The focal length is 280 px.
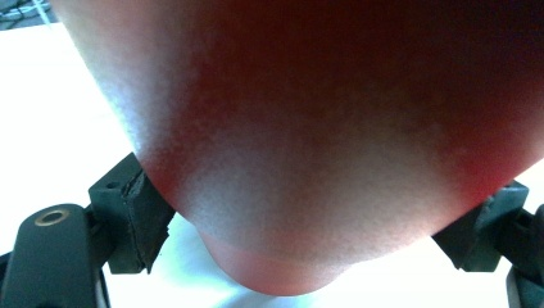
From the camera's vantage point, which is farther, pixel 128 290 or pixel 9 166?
pixel 9 166

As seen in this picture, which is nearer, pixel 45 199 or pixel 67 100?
pixel 45 199

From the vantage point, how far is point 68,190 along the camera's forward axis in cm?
16.0

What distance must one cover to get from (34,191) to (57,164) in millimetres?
19

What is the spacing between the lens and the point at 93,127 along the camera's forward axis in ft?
0.614

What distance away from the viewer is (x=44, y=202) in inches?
6.07

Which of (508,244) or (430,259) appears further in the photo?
(430,259)

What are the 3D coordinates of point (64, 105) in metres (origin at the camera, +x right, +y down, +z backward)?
(-0.147, -0.034, -0.196)

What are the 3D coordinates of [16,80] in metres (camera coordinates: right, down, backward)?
(-0.192, -0.056, -0.207)

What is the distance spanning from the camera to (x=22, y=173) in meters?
0.162

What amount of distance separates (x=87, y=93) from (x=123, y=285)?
5.77 inches

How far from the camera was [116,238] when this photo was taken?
0.074m

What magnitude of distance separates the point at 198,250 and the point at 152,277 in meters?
0.025

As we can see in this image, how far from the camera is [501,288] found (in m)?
0.152

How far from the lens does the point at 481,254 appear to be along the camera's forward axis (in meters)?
0.076

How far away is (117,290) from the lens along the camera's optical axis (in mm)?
131

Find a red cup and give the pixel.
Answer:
(321, 148)

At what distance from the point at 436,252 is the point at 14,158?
0.258m
